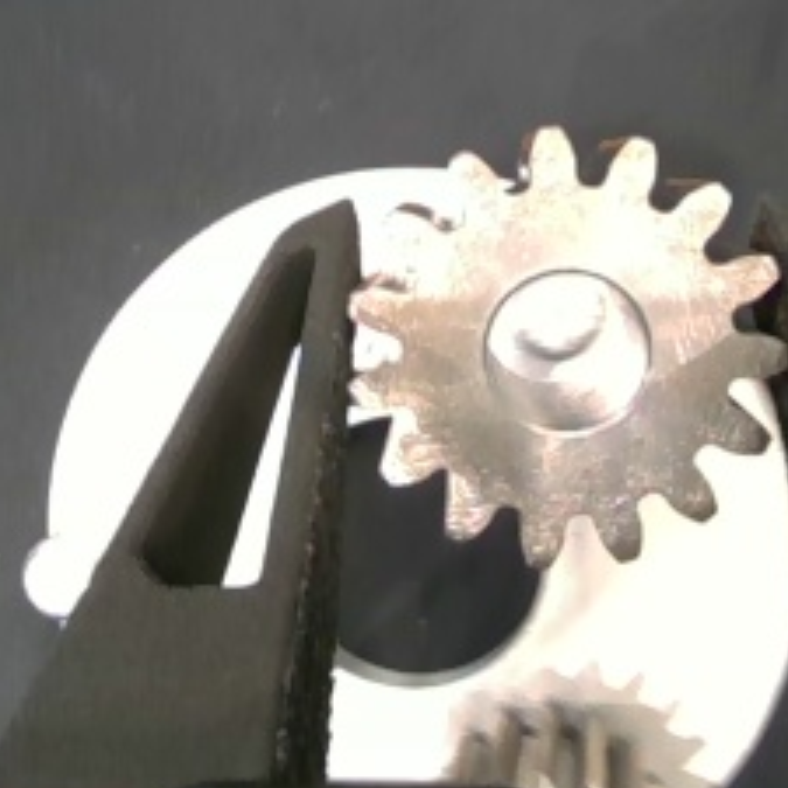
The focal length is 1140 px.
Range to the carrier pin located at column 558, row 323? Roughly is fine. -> 11 centimeters.
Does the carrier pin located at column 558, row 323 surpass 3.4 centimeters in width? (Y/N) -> N.
